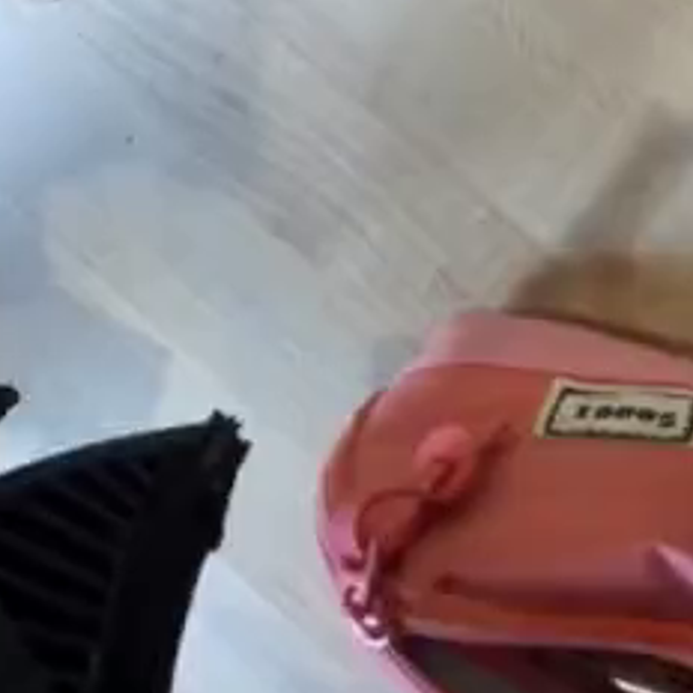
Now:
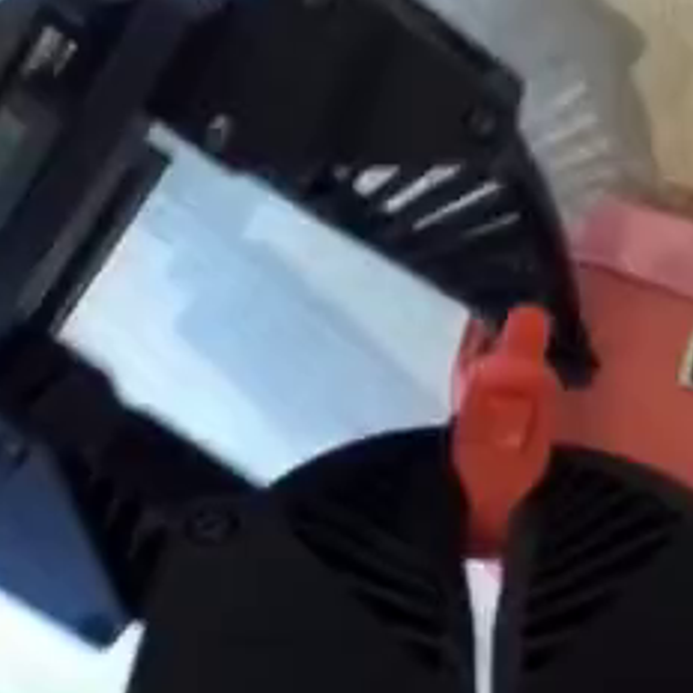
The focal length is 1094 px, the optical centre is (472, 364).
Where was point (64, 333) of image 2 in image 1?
out of view
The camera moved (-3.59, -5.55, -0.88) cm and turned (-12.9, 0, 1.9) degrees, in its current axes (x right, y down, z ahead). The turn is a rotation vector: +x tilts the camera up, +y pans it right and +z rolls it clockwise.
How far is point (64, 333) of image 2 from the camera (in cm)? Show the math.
In image 1: out of view, so can't triangulate
Estimated depth ≈ 34.7 cm
